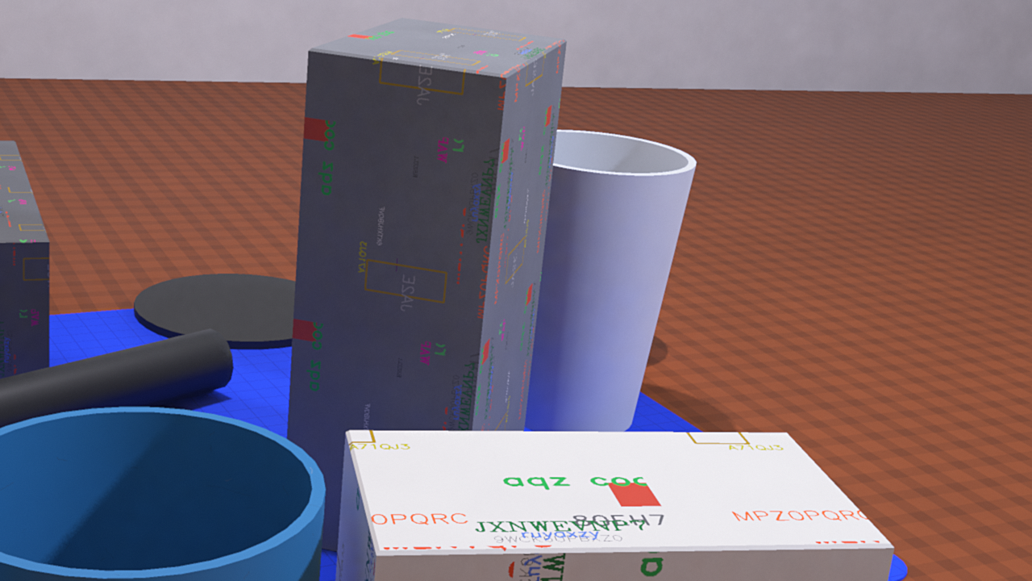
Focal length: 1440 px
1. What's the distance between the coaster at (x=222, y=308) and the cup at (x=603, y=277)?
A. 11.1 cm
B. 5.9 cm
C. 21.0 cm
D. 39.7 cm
C. 21.0 cm
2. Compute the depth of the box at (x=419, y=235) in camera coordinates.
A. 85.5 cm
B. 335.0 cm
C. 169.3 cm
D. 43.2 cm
D. 43.2 cm
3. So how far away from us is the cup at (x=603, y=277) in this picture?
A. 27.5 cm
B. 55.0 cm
B. 55.0 cm
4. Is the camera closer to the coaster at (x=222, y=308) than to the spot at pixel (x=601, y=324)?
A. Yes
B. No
B. No
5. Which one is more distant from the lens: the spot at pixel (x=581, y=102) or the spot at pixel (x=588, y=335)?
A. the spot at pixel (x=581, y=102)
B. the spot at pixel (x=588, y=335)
A. the spot at pixel (x=581, y=102)
